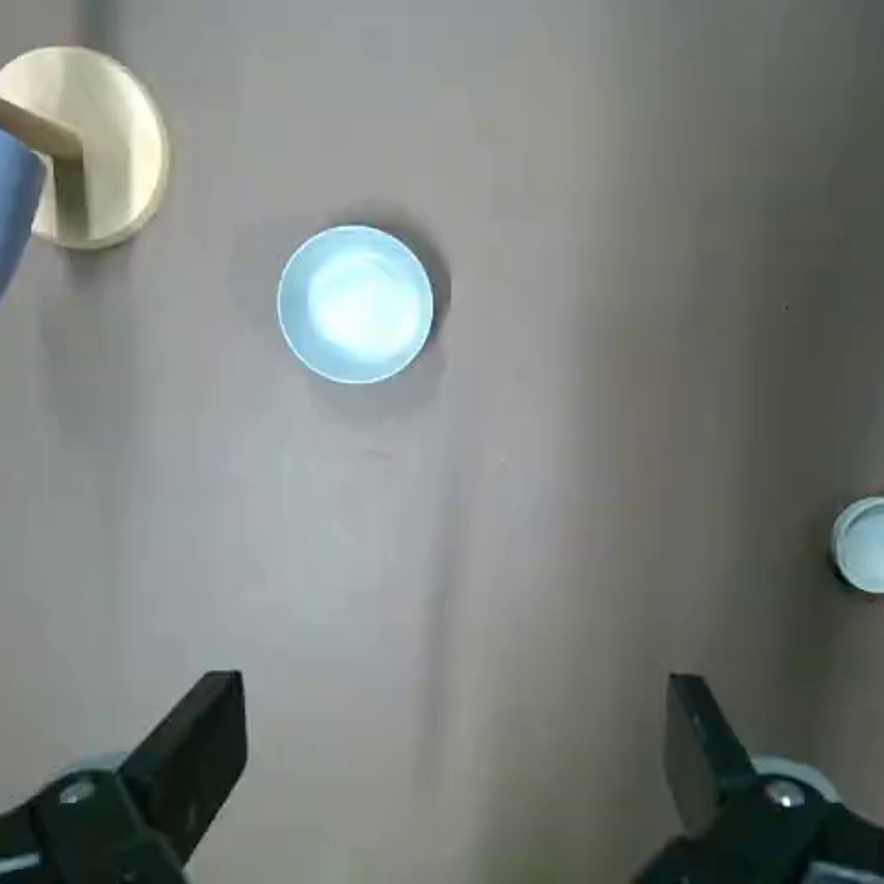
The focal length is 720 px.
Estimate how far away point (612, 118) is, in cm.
57.4
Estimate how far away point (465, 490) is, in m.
0.62
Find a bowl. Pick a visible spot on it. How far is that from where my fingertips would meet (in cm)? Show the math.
Where the fingertips would meet: pixel (460, 684), depth ≈ 15.6 cm
Bowl: pixel (354, 286), depth ≈ 58.5 cm
Forward = object depth - fingertip depth = 58.5 - 15.6 = 42.9 cm
Right of the fingertips ≈ -11.0 cm
Down from the fingertips ≈ -18.7 cm
Total distance = sqrt(forward^2 + right^2 + down^2) = sqrt(42.9^2 + (-11.0)^2 + (-18.7)^2) = 48.1 cm
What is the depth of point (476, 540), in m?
0.63
